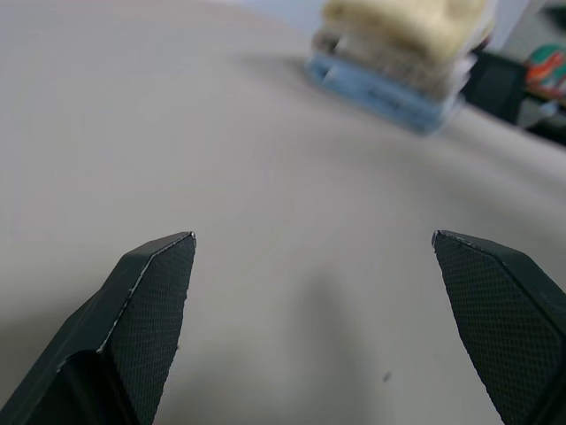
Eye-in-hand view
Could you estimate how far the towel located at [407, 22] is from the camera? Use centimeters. Around 33.2 cm.
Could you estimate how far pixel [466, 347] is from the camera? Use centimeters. Around 8.3 cm.
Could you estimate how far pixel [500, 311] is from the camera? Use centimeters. Around 7.1 cm.
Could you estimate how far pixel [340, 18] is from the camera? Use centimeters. Around 36.7 cm.
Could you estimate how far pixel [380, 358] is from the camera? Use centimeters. Around 11.4 cm.
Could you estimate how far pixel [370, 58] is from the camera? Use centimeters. Around 36.1 cm.
